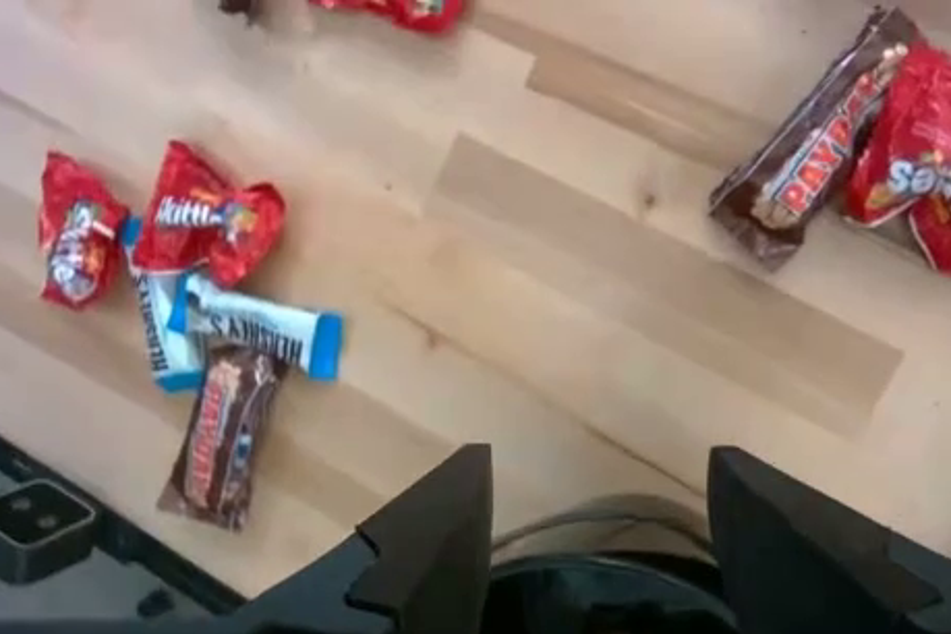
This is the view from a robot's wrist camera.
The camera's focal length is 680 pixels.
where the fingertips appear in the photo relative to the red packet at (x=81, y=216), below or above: below
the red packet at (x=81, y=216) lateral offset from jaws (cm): left by 25
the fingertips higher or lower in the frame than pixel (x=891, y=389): lower
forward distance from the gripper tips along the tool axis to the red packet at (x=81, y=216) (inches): 10
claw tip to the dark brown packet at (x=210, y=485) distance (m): 0.30
